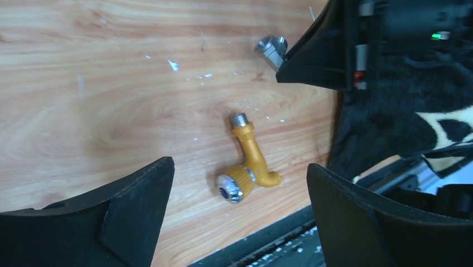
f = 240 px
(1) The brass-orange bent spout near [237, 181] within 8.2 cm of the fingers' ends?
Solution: Nope
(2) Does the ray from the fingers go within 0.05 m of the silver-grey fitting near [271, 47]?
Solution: Yep
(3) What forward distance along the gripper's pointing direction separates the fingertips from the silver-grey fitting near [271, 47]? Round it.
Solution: 0.15 m
